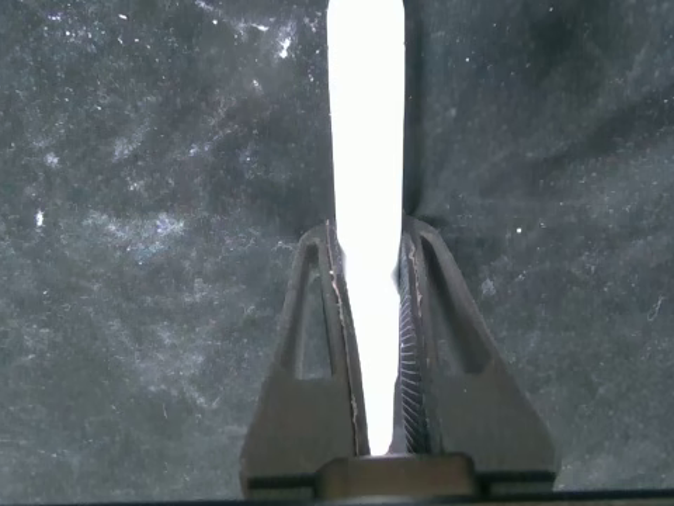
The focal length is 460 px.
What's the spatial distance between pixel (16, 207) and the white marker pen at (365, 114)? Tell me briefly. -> The distance is about 0.091 meters.
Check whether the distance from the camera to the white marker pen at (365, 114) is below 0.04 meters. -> No.
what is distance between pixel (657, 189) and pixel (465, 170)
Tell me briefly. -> About 0.049 meters.
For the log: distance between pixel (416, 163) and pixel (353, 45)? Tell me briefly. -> roughly 0.031 meters
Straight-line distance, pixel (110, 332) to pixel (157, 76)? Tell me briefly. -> My estimate is 0.075 meters.
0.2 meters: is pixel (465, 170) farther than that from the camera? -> No.
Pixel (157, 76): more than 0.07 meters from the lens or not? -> Yes.
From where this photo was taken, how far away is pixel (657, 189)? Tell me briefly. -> I'd estimate 0.113 meters.
